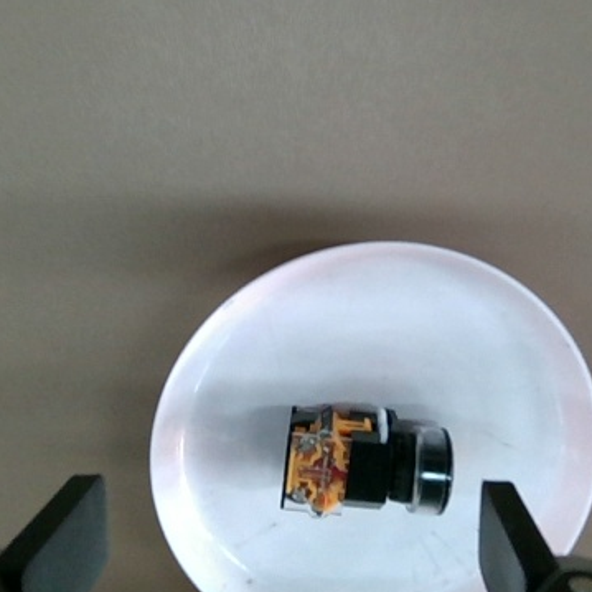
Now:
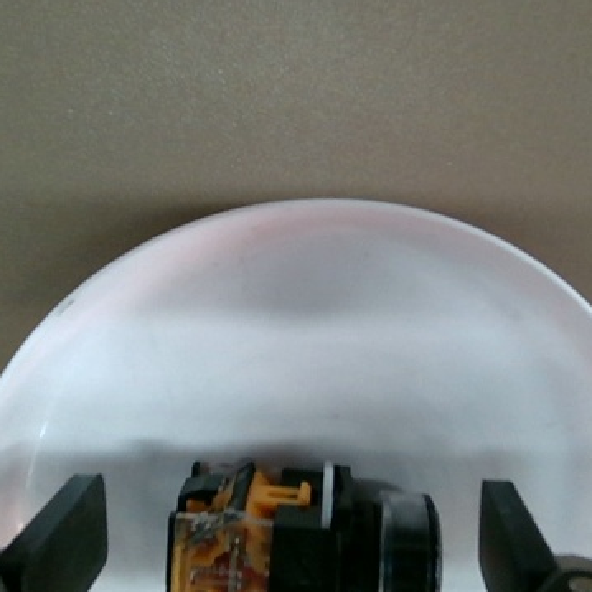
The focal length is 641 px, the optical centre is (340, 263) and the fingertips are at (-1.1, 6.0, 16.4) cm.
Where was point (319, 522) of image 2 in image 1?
[379, 439]
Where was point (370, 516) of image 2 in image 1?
[408, 440]
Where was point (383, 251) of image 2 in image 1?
[420, 272]
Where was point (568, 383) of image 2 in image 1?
[535, 358]
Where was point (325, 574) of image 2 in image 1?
[382, 472]
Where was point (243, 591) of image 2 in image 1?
[330, 482]
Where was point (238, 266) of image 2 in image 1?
[327, 279]
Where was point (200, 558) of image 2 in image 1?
[305, 460]
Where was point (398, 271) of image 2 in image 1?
[429, 285]
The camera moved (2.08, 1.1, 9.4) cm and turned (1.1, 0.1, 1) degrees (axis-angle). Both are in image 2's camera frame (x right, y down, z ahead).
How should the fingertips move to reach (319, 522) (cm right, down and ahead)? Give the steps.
Match in image 1: (379, 439)
Lens distortion: small
Without the rotation = (379, 439) rotated by (-1.1, -0.1, -1) degrees = (381, 452)
Shift in y = 452 − 522 = -70 px
Pixels from centre = 452 − 263 = 189 px
Depth = (focal length × move down − pixels from centre × move ahead) ÷ shift = (641 × 1.1 − 189 × 9.4) ÷ (-70) = (705.1 − 1776.6) ÷ (-70) = -1071.5 ÷ (-70) = 15.3 cm
Right of the camera = (x − centre x) × depth ÷ focal length = (319 − 340) × 15.3 ÷ 641 = -0.5 cm
Down from the camera = (y − centre y) × depth ÷ focal length = (522 − 263) × 15.3 ÷ 641 = 6.2 cm
Offset = (right, down, depth) − fingertips = (-0.5, 6.2, 15.3) − (-1.1, 6.0, 16.4) = (0.6, 0.2, -1.1) cm
Would the fingertips close on that exact spot? yes
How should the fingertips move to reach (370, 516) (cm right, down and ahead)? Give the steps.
Match in image 1: (408, 440)
Lens distortion: small
Without the rotation = (408, 440) rotated by (-1.1, -0.1, -1) degrees = (410, 452)
Shift in y = 452 − 516 = -64 px
Pixels from centre = 452 − 263 = 189 px
Depth = (focal length × move down − pixels from centre × move ahead) ÷ shift = (641 × 1.1 − 189 × 9.4) ÷ (-64) = (705.1 − 1776.6) ÷ (-64) = -1071.5 ÷ (-64) = 16.7 cm
Right of the camera = (x − centre x) × depth ÷ focal length = (370 − 340) × 16.7 ÷ 641 = 0.8 cm
Down from the camera = (y − centre y) × depth ÷ focal length = (516 − 263) × 16.7 ÷ 641 = 6.6 cm
Offset = (right, down, depth) − fingertips = (0.8, 6.6, 16.7) − (-1.1, 6.0, 16.4) = (1.9, 0.6, 0.3) cm
Would the fingertips close on that exact spot? yes
